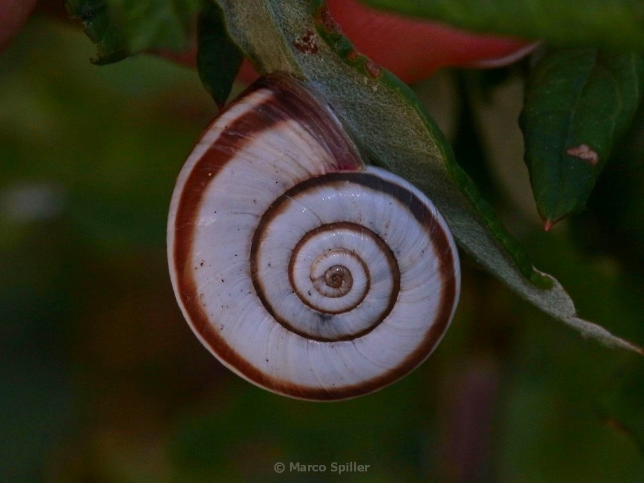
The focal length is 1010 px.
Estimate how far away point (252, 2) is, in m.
0.048
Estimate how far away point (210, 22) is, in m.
0.053
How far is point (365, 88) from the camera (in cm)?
5.0
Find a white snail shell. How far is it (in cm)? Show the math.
Location: (306, 251)
Endpoints: (214, 122), (397, 377)
Size in the image = √((397 − 214)² + (377 − 122)²) = 314 px
Real size ≈ 1.6 cm
Distance from the camera = focal length × real size / size in the image = 1010 × 1.6 / 314 = 5.1 cm
